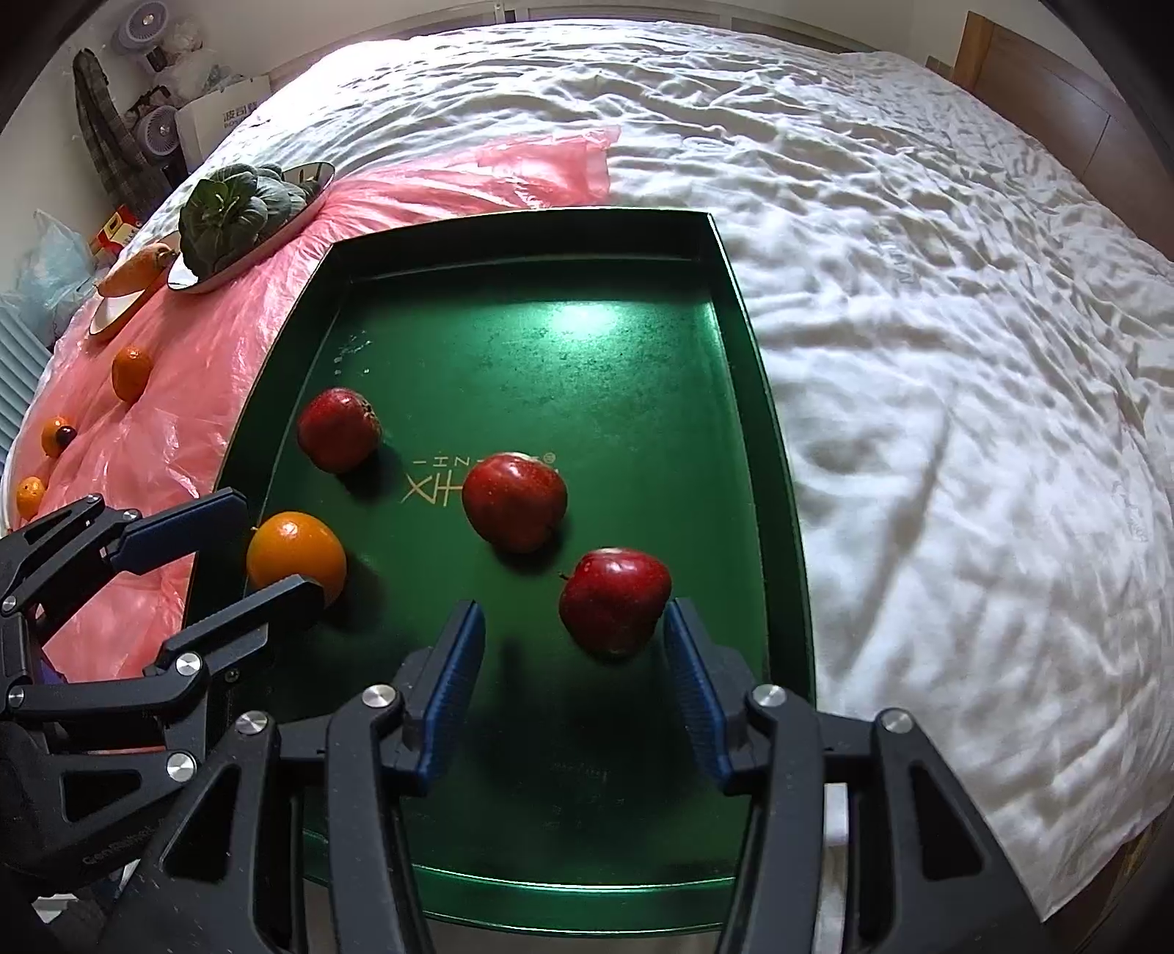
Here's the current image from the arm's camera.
Before the grasp: does the red apple seen at (515,498) fit within a 2 centimeters grip aperture? Return JSON.

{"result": false}

Which is closest to the camera between the green tray and the red apple seen at (515,498)? Return JSON.

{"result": "red apple"}

distance from the red apple seen at (515,498) to the green tray seen at (585,339), in cm? Roughly is fine. Return JSON.

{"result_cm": 10}

